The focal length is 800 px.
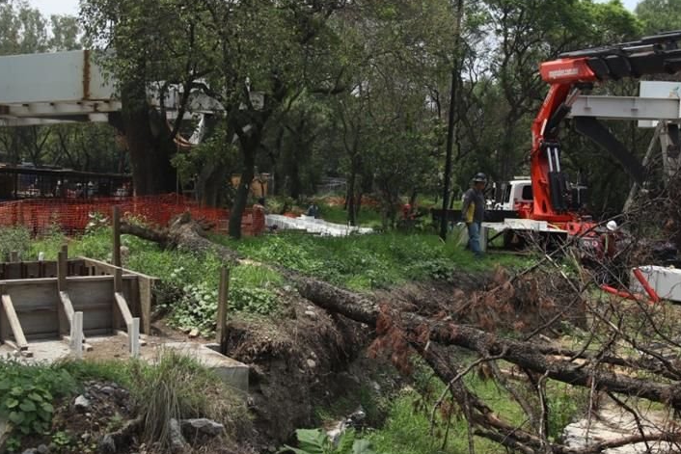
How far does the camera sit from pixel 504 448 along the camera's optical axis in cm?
786

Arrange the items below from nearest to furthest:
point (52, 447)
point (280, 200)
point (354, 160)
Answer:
1. point (52, 447)
2. point (354, 160)
3. point (280, 200)

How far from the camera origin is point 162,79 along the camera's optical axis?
52.3 feet

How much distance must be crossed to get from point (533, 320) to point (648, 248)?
2.66 meters

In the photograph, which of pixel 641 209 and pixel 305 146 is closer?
pixel 641 209

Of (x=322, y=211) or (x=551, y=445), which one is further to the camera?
(x=322, y=211)

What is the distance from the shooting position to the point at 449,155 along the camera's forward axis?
21140mm

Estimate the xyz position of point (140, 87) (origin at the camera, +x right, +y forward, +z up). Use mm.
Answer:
(-4114, 16436, 2874)

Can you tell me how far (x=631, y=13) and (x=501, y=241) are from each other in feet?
51.3

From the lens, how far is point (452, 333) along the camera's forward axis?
821 centimetres

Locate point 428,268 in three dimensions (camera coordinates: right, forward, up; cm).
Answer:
(165, 1511, -78)

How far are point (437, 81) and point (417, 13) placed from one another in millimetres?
3273

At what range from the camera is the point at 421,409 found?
8.83 metres

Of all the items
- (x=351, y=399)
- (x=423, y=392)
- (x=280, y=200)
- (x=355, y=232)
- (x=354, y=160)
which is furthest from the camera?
(x=280, y=200)

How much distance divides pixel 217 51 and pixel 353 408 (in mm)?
7520

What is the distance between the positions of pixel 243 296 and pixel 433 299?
4.52 m

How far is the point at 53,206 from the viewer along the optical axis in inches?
628

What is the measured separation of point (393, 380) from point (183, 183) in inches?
423

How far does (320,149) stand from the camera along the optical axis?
43.5 meters

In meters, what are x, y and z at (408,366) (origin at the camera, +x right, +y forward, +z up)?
(0.69, 8.15, -1.42)

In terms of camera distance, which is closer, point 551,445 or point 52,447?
point 52,447

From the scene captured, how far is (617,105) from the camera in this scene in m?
19.8

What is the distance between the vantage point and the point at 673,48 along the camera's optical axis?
1679 cm
